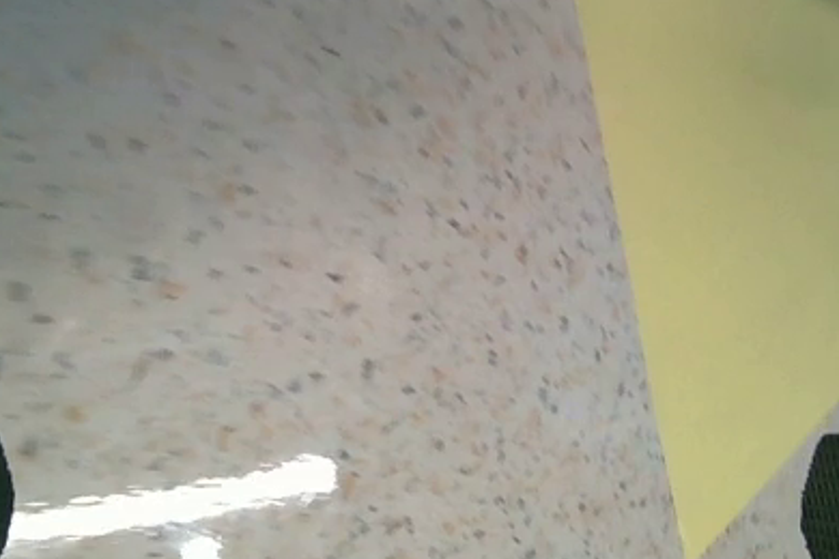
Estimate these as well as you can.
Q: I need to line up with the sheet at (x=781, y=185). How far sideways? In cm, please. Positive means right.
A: 11.8
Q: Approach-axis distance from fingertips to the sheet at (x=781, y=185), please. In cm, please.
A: 16.6
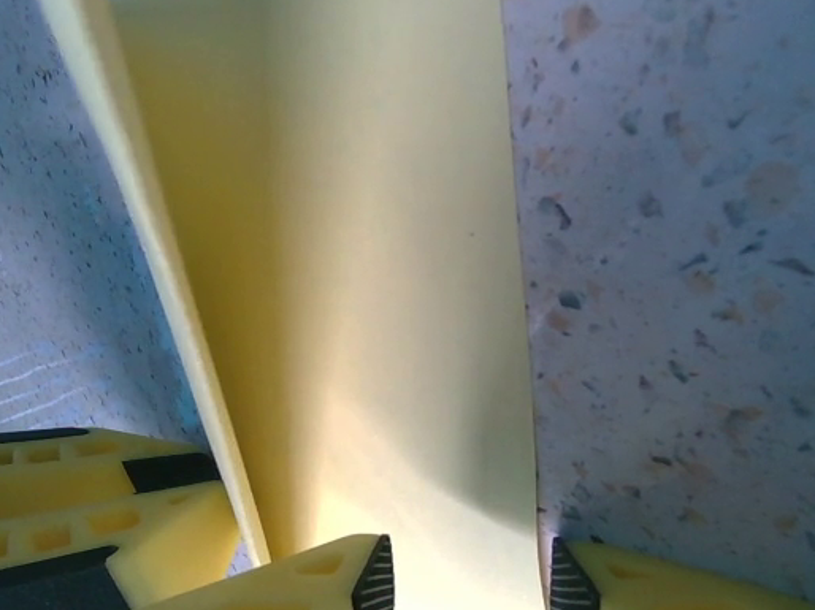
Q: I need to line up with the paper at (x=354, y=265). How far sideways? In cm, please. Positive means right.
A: -1.9
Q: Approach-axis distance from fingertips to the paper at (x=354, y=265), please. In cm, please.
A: 2.5
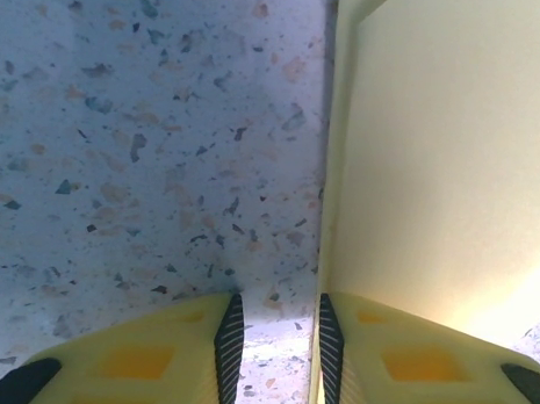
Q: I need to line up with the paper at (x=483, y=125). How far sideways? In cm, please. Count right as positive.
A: 4.1
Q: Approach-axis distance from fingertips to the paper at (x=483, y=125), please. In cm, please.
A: 1.6
